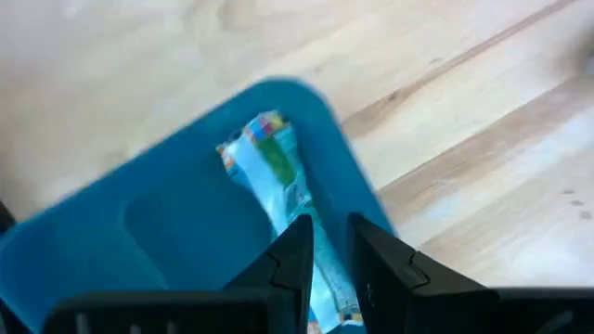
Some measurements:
The distance between the lens and the surface at column 119, row 140 is 16 cm.
The distance between the lens and the surface at column 530, row 254 is 21 cm.
The photo places the surface at column 83, row 176 at a depth of 16 cm.
The distance of the surface at column 139, row 109 from the surface at column 138, row 142 is about 2 cm.
The 3D distance between the surface at column 210, row 73 and the surface at column 119, row 140 comes to 6 cm.
Along the camera's viewing axis, the surface at column 139, row 109 is 16 cm out.
From the lens, the surface at column 210, row 73 is about 16 cm away.
